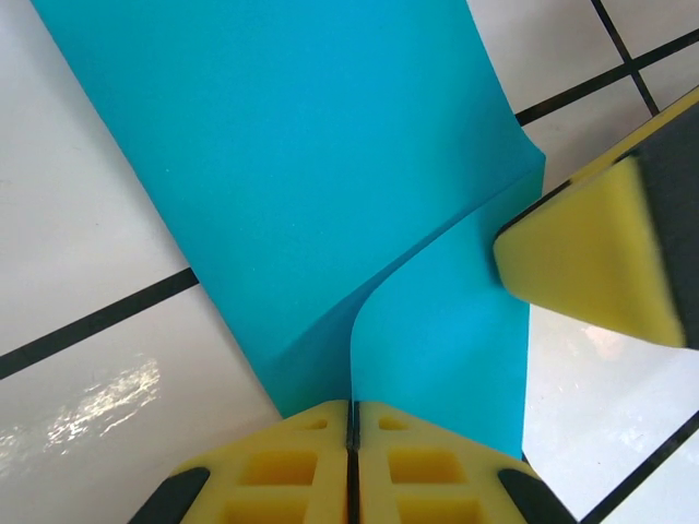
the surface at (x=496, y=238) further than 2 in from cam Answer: yep
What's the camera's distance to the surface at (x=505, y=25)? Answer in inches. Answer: 4.9 in, roughly.
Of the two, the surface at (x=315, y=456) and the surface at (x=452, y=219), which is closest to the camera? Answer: Should be the surface at (x=315, y=456).
